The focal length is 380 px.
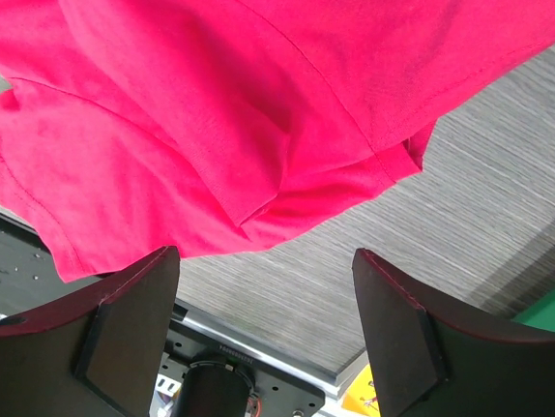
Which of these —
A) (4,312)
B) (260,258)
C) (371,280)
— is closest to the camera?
(371,280)

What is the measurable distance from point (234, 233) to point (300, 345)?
0.14 m

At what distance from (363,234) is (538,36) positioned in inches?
5.77

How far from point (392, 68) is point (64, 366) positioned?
185 mm

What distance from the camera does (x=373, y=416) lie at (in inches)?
13.11

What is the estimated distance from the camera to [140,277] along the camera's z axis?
107 mm

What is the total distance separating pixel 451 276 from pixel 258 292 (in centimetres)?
14.6

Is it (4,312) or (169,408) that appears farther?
(169,408)

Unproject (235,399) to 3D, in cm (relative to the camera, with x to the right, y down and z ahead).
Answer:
(-3.6, 16.2, 32.0)

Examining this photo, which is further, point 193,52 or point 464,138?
point 464,138

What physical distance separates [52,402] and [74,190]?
0.24 m

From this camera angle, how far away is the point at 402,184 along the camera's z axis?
0.795 ft

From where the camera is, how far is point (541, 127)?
0.21m

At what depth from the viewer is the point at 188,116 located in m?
0.20

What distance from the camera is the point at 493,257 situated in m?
0.26

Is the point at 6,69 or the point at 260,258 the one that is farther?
the point at 260,258

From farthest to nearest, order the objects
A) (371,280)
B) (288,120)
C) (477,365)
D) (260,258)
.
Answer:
(260,258) > (288,120) > (371,280) > (477,365)

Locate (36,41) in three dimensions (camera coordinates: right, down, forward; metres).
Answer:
(-0.141, -0.098, 0.217)

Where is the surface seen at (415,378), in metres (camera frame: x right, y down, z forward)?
(0.032, 0.039, 0.087)

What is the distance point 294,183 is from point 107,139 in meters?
0.13

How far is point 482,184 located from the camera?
235 mm

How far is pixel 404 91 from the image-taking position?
19.1 centimetres

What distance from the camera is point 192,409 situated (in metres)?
0.30
